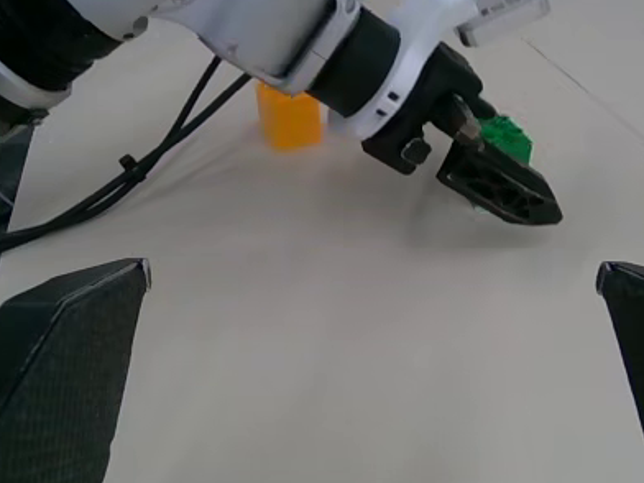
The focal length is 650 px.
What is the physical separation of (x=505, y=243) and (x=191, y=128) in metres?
0.22

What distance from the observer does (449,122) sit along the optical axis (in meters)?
0.31

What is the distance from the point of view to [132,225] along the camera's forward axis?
0.38 meters

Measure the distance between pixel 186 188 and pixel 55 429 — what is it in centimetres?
33.7

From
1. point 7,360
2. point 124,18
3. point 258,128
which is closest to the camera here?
point 7,360

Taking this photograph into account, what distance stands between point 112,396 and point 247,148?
348mm

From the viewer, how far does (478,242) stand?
0.34m

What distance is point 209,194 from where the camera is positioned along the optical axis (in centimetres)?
39.1

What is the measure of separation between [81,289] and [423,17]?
0.25 meters

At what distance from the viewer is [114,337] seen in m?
0.09

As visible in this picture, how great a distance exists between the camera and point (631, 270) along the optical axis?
9.7 centimetres

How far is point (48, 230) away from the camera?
36.7 cm

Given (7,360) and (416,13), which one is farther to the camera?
(416,13)

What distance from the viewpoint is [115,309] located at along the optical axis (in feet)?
0.29

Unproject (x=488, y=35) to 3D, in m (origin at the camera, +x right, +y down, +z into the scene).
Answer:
(0.080, -0.099, 0.305)

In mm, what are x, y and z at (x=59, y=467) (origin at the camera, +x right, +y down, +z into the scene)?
(-28, 24, 70)

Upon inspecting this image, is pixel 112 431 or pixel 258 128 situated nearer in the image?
pixel 112 431

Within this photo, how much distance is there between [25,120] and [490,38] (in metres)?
0.22

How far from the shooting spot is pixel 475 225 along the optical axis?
0.35 metres

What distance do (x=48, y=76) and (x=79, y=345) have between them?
246 millimetres

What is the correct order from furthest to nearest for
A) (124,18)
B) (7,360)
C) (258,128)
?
1. (258,128)
2. (124,18)
3. (7,360)

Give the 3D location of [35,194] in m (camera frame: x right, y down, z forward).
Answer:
(-0.176, -0.029, 0.402)
